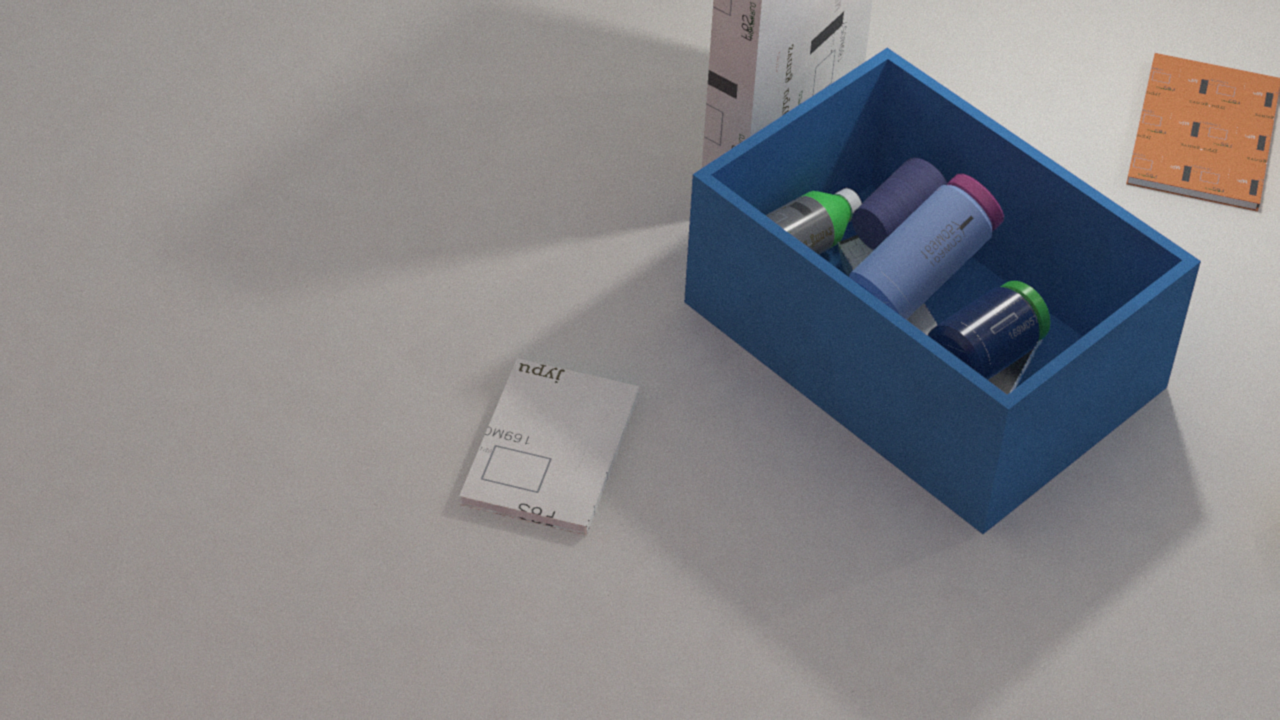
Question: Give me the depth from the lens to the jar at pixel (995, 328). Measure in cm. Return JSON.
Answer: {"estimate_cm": 239}

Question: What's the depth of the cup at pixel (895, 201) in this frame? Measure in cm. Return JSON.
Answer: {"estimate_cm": 254}

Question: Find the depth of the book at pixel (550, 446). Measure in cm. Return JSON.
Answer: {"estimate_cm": 245}

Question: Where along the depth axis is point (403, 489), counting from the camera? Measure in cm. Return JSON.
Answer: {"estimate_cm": 243}

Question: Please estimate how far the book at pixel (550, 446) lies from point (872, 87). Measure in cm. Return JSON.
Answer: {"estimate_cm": 47}

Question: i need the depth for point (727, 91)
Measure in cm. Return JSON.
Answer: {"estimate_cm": 259}

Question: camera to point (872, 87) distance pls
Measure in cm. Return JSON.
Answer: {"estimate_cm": 259}

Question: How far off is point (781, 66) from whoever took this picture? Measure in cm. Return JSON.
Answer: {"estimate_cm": 259}

